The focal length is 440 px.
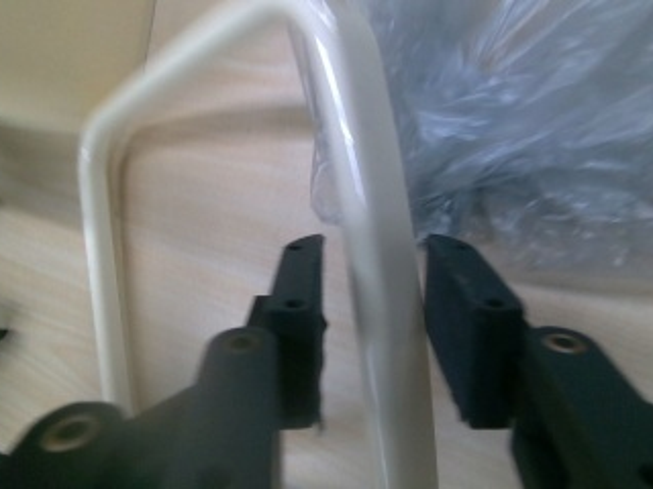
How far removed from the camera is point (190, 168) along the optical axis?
0.667 feet

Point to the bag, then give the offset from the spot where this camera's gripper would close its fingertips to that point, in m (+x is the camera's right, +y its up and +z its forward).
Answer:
(598, 133), offset (0.077, 0.044, 0.029)

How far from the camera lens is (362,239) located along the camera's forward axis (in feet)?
0.299

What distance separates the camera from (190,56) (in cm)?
19.8

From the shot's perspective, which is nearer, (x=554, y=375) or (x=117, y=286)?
(x=554, y=375)

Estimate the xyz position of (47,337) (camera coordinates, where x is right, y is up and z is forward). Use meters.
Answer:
(-0.151, -0.050, 0.241)

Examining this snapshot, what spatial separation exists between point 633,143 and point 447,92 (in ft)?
0.200

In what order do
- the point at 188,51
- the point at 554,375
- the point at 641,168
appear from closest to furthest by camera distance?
the point at 554,375, the point at 641,168, the point at 188,51

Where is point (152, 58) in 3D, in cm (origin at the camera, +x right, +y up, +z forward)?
(-8.3, 8.9, 21.2)

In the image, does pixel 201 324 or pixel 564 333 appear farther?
pixel 201 324

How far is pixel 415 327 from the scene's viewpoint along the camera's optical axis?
0.305 feet

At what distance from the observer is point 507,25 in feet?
0.496

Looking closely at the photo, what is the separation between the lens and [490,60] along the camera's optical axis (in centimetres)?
15.2

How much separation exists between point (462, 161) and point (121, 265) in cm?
16.8

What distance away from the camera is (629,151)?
0.137 m

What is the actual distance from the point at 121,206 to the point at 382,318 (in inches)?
6.90

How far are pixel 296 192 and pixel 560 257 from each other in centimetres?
10.1

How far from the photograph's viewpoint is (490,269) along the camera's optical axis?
0.086 metres
